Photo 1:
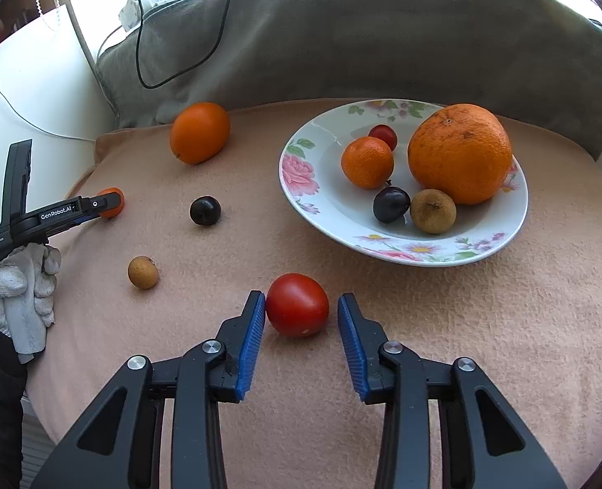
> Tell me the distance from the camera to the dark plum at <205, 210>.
0.183 m
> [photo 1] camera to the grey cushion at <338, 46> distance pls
0.193 m
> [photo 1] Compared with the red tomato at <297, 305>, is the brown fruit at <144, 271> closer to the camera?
nope
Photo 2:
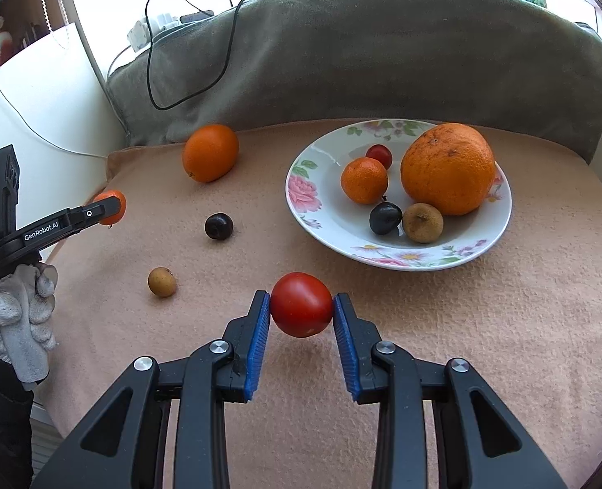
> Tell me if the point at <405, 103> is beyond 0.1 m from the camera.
yep
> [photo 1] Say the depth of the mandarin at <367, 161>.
0.153 m
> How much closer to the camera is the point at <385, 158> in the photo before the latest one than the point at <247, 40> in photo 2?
0.070 m
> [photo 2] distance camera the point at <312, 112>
0.279 m
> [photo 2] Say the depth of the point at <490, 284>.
0.129 m
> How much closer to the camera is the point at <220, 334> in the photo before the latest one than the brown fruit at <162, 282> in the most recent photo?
0.091 m
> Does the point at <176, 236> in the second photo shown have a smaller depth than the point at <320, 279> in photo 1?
nope
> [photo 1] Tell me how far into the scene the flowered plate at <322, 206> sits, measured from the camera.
0.149 m
